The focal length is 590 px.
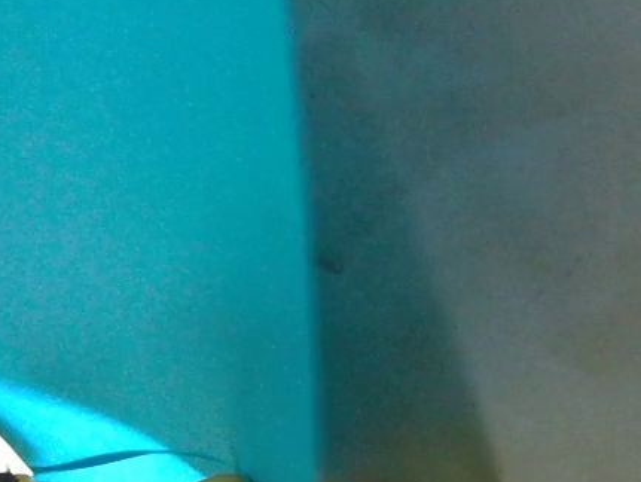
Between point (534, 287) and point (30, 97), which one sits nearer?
point (534, 287)

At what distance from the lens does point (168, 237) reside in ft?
0.276

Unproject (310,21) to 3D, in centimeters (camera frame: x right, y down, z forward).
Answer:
(-0.1, -2.6, 7.2)

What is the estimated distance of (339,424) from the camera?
0.087m

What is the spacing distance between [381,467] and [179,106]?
0.057 m

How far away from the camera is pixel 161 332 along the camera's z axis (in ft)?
0.294

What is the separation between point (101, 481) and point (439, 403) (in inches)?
2.84

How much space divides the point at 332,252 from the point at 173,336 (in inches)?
1.17

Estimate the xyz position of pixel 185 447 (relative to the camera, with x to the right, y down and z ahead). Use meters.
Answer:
(-0.023, 0.034, 0.094)

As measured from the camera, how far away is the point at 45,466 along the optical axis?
0.369 feet

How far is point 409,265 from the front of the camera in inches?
2.71

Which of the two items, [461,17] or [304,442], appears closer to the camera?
[461,17]

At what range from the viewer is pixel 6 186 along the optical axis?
9.5 cm

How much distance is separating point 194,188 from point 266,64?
1.9cm

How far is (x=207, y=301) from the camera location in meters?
0.085

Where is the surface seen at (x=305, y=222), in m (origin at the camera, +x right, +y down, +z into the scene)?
(-0.002, -0.002, 0.077)

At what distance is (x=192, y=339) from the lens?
3.46 inches

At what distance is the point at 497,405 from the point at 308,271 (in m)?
0.029

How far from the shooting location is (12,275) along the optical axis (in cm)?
10.0

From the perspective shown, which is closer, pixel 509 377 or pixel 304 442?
pixel 509 377
